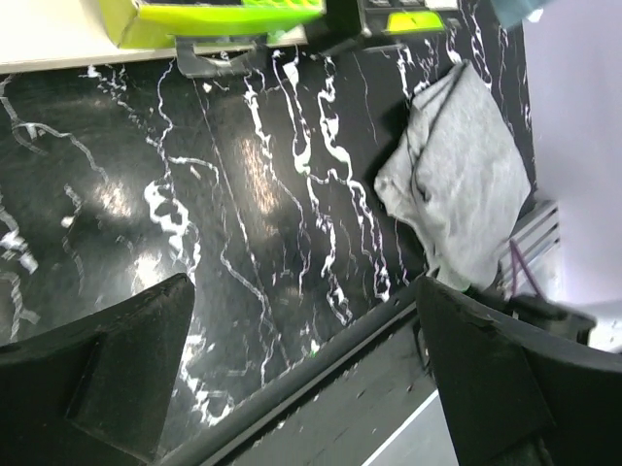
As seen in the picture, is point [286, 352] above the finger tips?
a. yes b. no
b
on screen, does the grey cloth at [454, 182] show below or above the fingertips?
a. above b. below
a
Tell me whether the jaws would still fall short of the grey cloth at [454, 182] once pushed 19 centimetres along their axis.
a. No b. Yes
b
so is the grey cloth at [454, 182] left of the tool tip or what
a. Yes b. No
b
